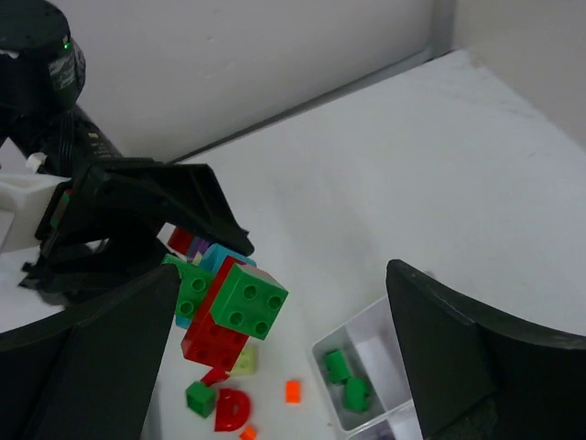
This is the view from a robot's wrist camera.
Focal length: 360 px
Which is at a greater distance from the camera, the spot at x=265, y=238 or the spot at x=114, y=117?
Answer:
The spot at x=114, y=117 is further away.
Taking the spot at x=291, y=381 as the closer one, how much farther is the spot at x=475, y=122?
Answer:
by 16.4 centimeters
Depth comparison between the spot at x=395, y=387 and the spot at x=23, y=177: which is farther?
Answer:
The more distant is the spot at x=395, y=387.
